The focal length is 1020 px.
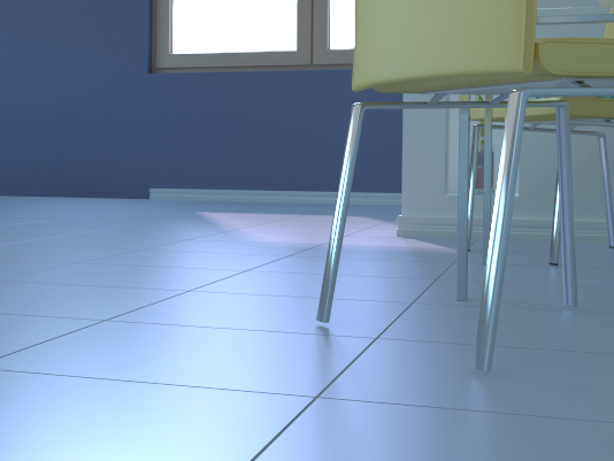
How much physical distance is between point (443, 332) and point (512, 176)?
34cm

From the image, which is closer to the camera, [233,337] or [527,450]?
[527,450]

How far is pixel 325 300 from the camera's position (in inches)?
56.8

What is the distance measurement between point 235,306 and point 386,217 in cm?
262

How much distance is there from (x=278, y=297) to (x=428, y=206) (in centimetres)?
150

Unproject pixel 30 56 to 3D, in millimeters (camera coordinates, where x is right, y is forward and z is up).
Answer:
(-1622, 5839, 1019)

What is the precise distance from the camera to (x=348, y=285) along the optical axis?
1913 mm

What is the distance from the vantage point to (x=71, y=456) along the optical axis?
0.79 meters

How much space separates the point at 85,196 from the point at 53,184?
0.22m

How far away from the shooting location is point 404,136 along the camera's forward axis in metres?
3.17

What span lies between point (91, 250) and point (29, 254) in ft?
0.62

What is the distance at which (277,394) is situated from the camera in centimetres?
102

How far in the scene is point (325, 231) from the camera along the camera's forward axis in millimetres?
3335

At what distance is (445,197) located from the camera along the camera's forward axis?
3.15 metres

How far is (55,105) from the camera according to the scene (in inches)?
229

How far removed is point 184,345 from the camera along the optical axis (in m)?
1.27

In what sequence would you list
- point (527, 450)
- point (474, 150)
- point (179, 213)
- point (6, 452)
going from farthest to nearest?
point (179, 213), point (474, 150), point (527, 450), point (6, 452)

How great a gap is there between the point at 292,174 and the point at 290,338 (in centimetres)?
420

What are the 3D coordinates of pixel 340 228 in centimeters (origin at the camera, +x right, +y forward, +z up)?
(5, 144, 0)

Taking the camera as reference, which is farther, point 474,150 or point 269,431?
point 474,150

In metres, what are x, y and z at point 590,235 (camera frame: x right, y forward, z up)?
(0.82, 3.05, -0.01)

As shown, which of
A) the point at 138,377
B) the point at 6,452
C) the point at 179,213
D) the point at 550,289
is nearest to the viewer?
the point at 6,452

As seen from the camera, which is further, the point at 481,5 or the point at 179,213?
the point at 179,213
